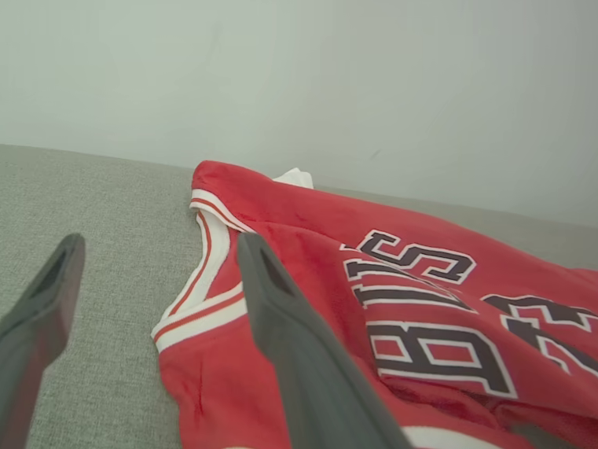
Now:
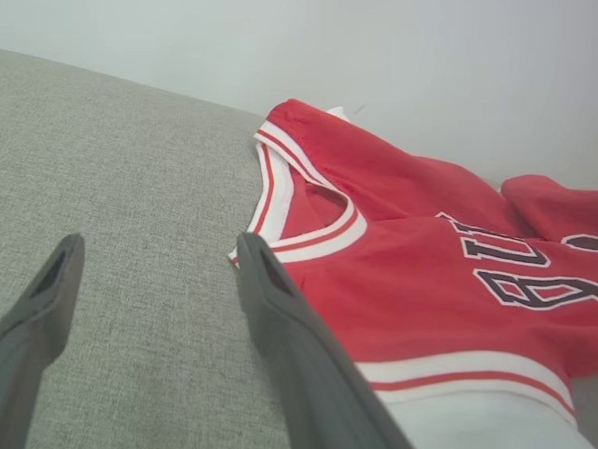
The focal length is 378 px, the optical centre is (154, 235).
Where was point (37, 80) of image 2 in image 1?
[51, 179]
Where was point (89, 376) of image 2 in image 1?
out of view
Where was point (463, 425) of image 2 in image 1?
out of view
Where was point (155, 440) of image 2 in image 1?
out of view
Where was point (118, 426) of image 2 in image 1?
out of view
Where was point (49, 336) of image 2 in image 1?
on the gripper
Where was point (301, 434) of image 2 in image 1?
on the gripper
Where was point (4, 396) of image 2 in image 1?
on the gripper
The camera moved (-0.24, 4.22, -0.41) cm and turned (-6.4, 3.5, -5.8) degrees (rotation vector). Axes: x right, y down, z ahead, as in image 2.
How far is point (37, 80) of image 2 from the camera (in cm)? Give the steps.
Same point in image 1: (51, 179)
Lens distortion: small
Corrected for the turn = (51, 179) rotated by (6.4, -3.5, 5.8) degrees = (32, 122)
Shift in y = 122 − 80 = 42 px
Pixels from centre = 122 − 235 = -113 px
Depth = (focal length × move down − pixels from centre × move ahead) / shift = (378 × 4.22 − (-113) × (-0.41)) / 42 = (1595.16 − 46.33) / 42 = 1548.83 / 42 = 36.9 cm
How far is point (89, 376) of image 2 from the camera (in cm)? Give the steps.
Same point in image 1: out of view, so can't triangulate
Depth by eye ≈ 15.9 cm
